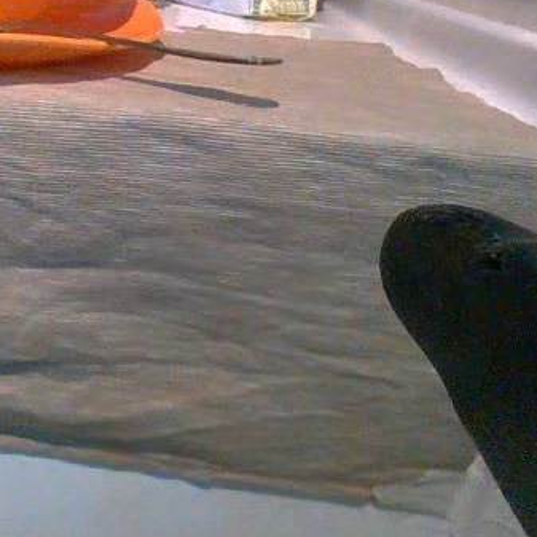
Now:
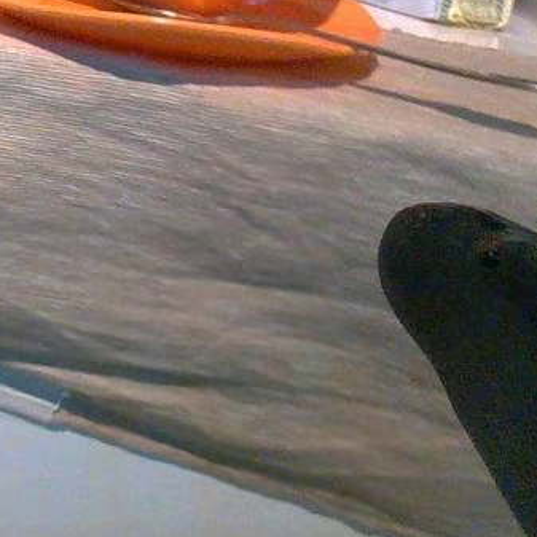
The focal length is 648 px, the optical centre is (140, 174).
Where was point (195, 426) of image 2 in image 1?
[26, 411]
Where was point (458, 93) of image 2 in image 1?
[222, 75]
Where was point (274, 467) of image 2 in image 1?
[107, 439]
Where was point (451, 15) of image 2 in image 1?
[263, 10]
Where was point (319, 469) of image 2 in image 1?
[145, 432]
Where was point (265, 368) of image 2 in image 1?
[75, 344]
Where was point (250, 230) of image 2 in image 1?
[33, 216]
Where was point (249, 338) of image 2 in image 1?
[55, 318]
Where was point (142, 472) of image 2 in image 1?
out of view
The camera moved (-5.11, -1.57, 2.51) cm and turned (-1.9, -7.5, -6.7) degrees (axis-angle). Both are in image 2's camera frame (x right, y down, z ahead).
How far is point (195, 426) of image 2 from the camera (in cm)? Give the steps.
Match in image 1: (26, 411)
Lens distortion: small
Corrected for the turn = (26, 411) rotated by (1.9, 7.5, 6.7) degrees = (88, 374)
Disparity in x = 88 - 195 = -107 px
Pixels from centre = 88 - 140 = -52 px
Depth = (focal length · move right - pixels from centre · move ahead) / disparity = (648 · (-5.11) - (-52) · 2.51) / (-107) = (-3311.28 - (-130.52)) / (-107) = -3180.76 / (-107) = 29.7 cm
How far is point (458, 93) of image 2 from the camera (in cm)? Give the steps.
Match in image 1: (222, 75)
Lens distortion: small
Corrected for the turn = (222, 75) rotated by (1.9, 7.5, 6.7) degrees = (323, 66)
Disparity in x = 323 - 458 = -135 px
Pixels from centre = 323 - 140 = 183 px
Depth = (focal length · move right - pixels from centre · move ahead) / disparity = (648 · (-5.11) - 183 · 2.51) / (-135) = (-3311.28 - 459.33) / (-135) = -3770.61 / (-135) = 27.9 cm
